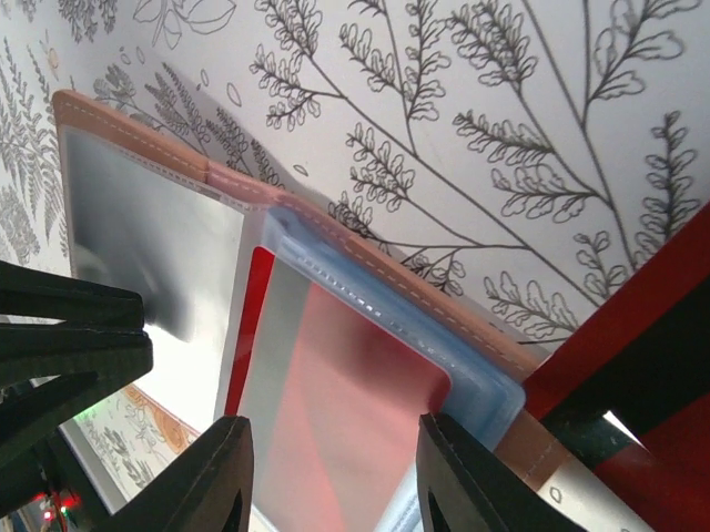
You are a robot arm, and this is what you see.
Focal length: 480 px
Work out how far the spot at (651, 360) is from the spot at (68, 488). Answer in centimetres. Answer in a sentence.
As the crow flies, the spot at (651, 360) to the spot at (68, 488) is 39.7 cm.
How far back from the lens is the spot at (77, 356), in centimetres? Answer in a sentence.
The depth of the spot at (77, 356) is 11.9 cm.
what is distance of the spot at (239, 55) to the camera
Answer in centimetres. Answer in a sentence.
The spot at (239, 55) appears at a camera distance of 11.6 cm.
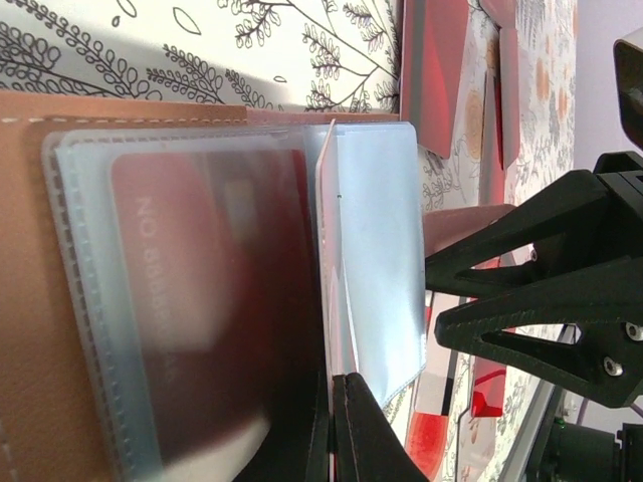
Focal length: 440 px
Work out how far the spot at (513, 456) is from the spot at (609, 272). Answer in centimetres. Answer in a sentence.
As the crow flies, the spot at (513, 456) to the spot at (609, 272) is 31.2 cm.
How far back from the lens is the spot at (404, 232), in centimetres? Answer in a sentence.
The depth of the spot at (404, 232) is 15.1 cm.
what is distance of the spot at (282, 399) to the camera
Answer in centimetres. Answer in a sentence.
The spot at (282, 399) appears at a camera distance of 9.5 cm.
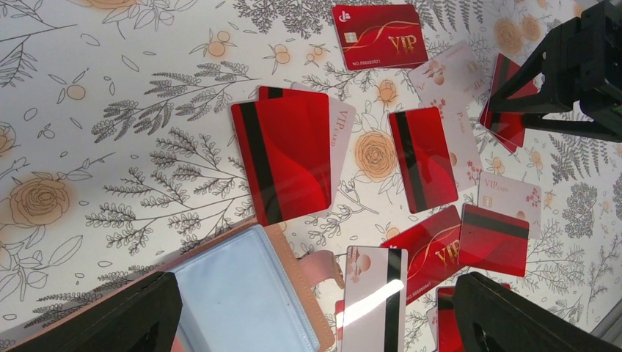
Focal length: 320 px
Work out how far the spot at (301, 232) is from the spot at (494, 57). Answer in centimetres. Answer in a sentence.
As the crow flies, the spot at (301, 232) to the spot at (494, 57) is 26.6 cm.
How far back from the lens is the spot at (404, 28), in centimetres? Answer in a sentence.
The depth of the spot at (404, 28) is 27.9 cm.
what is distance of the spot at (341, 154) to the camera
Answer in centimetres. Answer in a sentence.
The spot at (341, 154) appears at a camera distance of 24.3 cm.
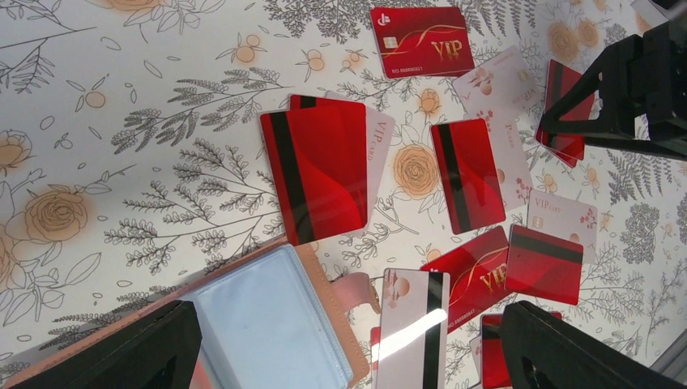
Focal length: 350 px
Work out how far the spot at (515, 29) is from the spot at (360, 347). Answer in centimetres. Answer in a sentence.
As the crow flies, the spot at (515, 29) to the spot at (360, 347) is 29.9 cm.
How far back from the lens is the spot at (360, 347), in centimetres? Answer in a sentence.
The depth of the spot at (360, 347) is 23.1 cm.
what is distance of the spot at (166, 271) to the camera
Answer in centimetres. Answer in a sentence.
The spot at (166, 271) appears at a camera distance of 19.6 cm.
